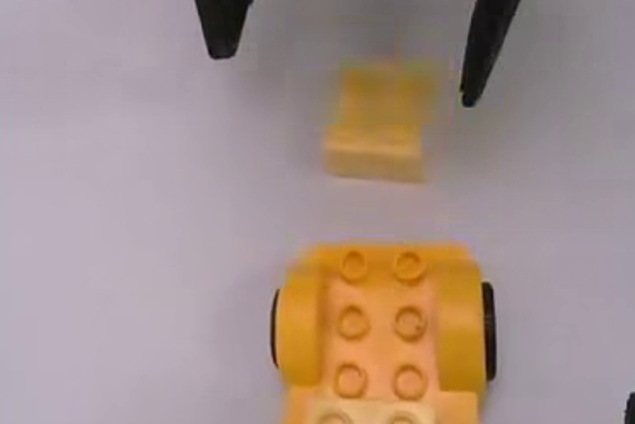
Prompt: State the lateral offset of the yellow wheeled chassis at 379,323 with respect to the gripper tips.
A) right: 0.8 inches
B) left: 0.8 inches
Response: A

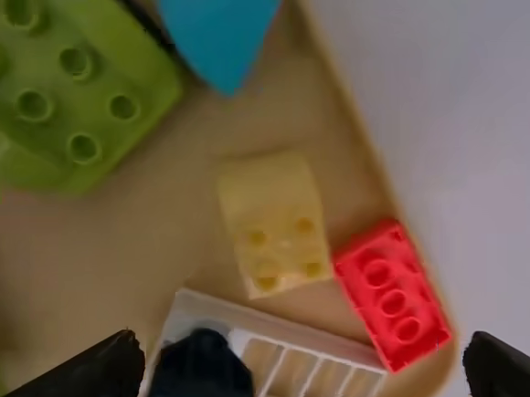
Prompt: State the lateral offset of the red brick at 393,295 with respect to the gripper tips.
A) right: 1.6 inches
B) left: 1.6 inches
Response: A

